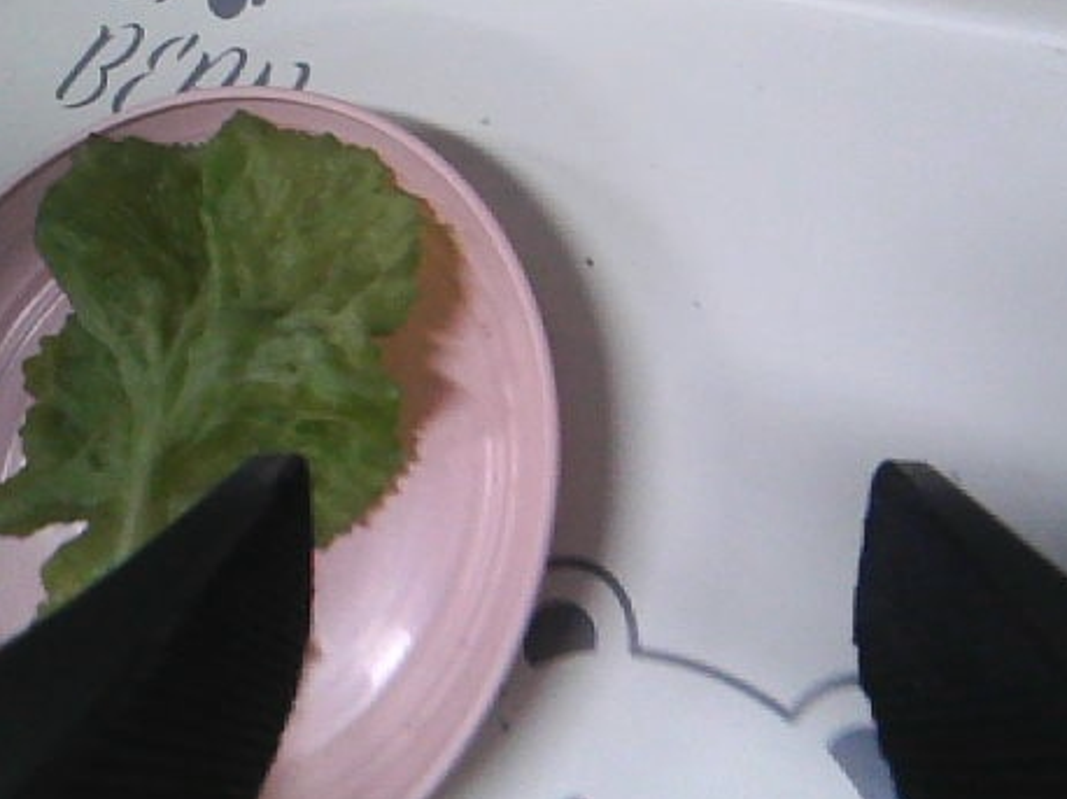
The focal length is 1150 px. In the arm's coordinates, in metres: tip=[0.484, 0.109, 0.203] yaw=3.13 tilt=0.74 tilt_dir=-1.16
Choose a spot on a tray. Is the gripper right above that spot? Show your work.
Tray: pixel (844, 210)
Spot straight below the gripper: (803, 579)
Gap right in the picture ≈ 0.012 m
Gap up in the picture ≈ 0.081 m
Picture right, in the arm's axes = (cos(yaw), sin(yaw)) = (cos(3.13), sin(3.13)) = (-1.000, 0.012)
Picture up, in the arm's axes = (-sin(yaw), cos(yaw)) = (-0.012, -1.000)
Move = gap right · picture right + gap up · picture up = 0.012 · (-1.000, 0.012) + 0.081 · (-0.012, -1.000) = (-0.013, -0.081) m
Target = tip + move = (0.484, 0.109) + (-0.013, -0.081) = (0.471, 0.028) m
Length of the move = √((-0.013)² + (-0.081)²) = 0.082 m
Lined up (within 0.02 m)? 0.082 ≥ 0.02, so no
